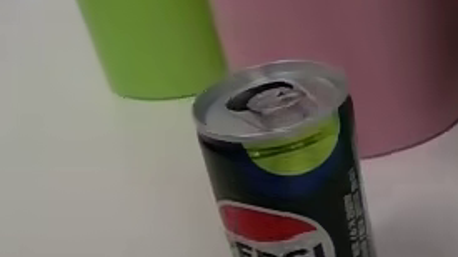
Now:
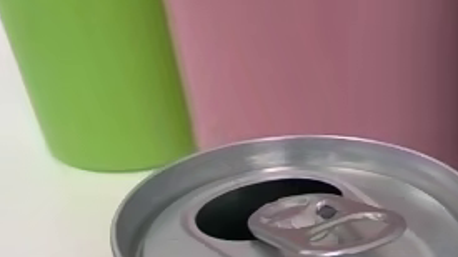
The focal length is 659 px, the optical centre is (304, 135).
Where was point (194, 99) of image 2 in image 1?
[222, 17]
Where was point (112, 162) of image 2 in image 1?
[166, 91]
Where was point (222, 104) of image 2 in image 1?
[243, 15]
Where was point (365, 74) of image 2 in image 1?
out of view
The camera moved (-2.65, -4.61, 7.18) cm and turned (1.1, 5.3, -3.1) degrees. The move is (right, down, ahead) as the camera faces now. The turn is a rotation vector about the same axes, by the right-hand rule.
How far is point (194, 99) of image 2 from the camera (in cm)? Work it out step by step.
In image 1: (222, 17)
Lens distortion: small
With the camera's turn undone = (222, 17) rotated by (-1.1, -5.3, 3.1) degrees = (166, 22)
Shift in y = 22 - 99 = -77 px
Pixels from centre = 22 - 135 = -113 px
Depth = (focal length * move down - pixels from centre * move ahead) / shift = (659 * (-4.61) - (-113) * 7.18) / (-77) = (-3037.99 - (-811.34)) / (-77) = -2226.65 / (-77) = 28.9 cm
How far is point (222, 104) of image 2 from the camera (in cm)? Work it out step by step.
In image 1: (243, 15)
Lens distortion: small
With the camera's turn undone = (243, 15) rotated by (-1.1, -5.3, 3.1) degrees = (187, 22)
Shift in y = 22 - 104 = -82 px
Pixels from centre = 22 - 135 = -113 px
Depth = (focal length * move down - pixels from centre * move ahead) / shift = (659 * (-4.61) - (-113) * 7.18) / (-82) = (-3037.99 - (-811.34)) / (-82) = -2226.65 / (-82) = 27.2 cm
